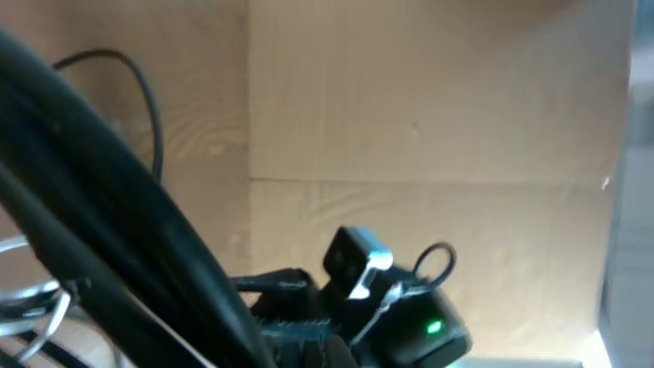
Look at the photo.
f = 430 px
- closer to camera: the surface at column 384, row 278 or the surface at column 462, row 198?
- the surface at column 384, row 278
- Checking: how far is the surface at column 19, row 236 from my camera right now (cm)? Don't use digits.
- thirty centimetres
- Is the surface at column 77, row 253 nearer the camera than the surface at column 315, row 36, or is it the reverse?
- the surface at column 77, row 253
- I need the actual distance from the surface at column 514, row 99 to the surface at column 315, row 36, not the on-screen one. I need it in cm. Don't use digits.
- forty-two centimetres
- I need to know: is the surface at column 425, row 81 over 37 centimetres from the camera?
- yes
